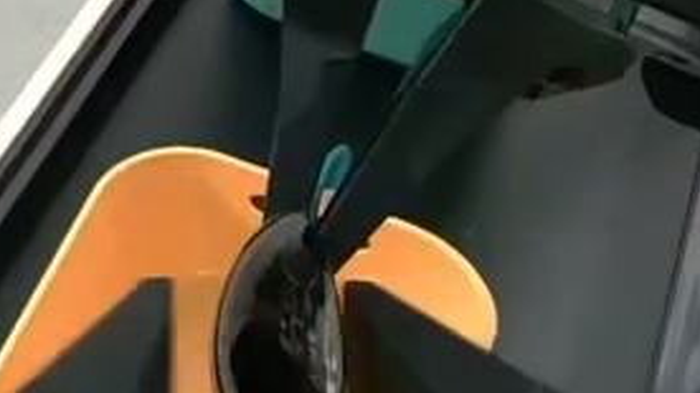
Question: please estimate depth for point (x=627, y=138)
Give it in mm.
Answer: Roughly 405 millimetres from the viewpoint.

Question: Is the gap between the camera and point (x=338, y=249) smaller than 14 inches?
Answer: yes

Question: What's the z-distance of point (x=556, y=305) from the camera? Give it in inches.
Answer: The camera is 14.3 inches from point (x=556, y=305).

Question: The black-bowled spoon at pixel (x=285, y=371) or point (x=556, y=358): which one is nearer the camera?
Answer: Closer: the black-bowled spoon at pixel (x=285, y=371)

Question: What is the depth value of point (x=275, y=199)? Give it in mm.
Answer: Approximately 161 millimetres.

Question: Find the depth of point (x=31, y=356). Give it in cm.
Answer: 26.4 centimetres from the camera.

